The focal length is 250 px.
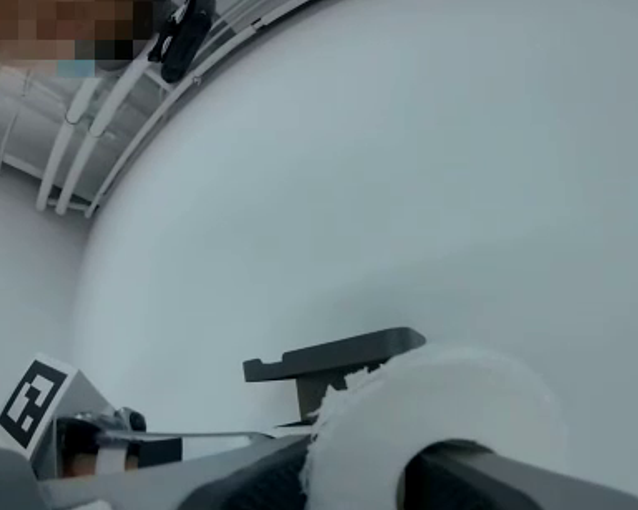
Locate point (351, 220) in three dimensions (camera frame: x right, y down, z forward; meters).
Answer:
(0.045, -0.051, 0.364)

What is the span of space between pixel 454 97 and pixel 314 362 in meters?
0.46

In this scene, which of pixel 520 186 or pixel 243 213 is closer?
pixel 520 186

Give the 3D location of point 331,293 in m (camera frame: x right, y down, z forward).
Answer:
(0.016, 0.050, 0.331)

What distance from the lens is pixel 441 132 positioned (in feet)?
1.16

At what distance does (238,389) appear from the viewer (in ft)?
1.17

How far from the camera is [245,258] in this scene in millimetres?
460

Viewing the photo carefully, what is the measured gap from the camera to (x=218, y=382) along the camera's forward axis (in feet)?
1.26

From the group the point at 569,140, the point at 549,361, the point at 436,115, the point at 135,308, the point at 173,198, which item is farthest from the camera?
the point at 173,198

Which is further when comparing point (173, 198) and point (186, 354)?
point (173, 198)

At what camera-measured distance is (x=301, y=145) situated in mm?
515

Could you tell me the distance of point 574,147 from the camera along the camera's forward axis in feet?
0.77

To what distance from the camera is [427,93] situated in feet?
1.33

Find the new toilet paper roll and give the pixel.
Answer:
[472, 399]

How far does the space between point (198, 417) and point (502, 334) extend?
0.50 metres

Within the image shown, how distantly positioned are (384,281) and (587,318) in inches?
9.16

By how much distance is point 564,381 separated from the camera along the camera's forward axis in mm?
149

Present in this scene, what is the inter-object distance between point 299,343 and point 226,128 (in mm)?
748
